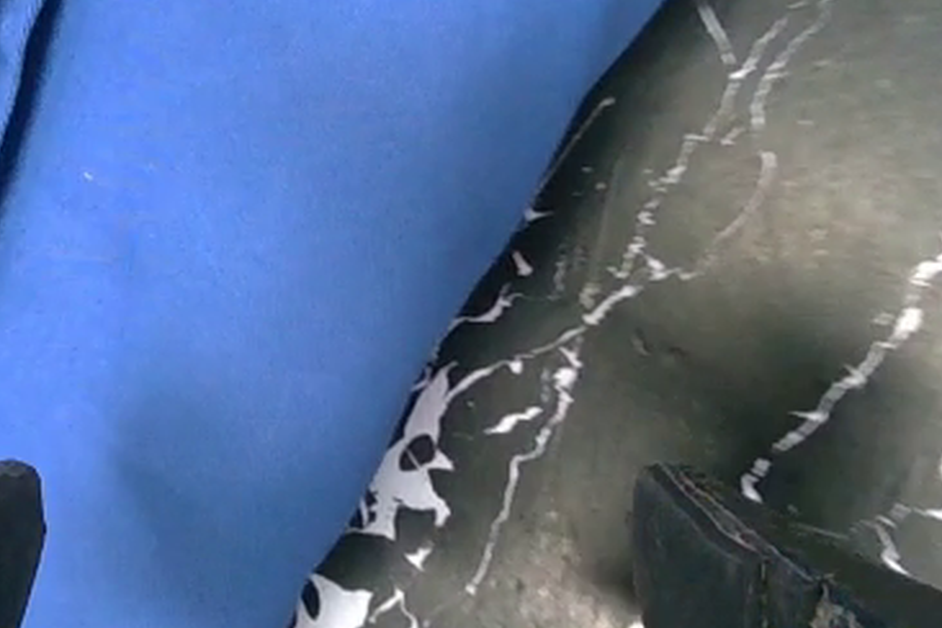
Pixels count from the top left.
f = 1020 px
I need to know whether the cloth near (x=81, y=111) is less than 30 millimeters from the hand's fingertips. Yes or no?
no
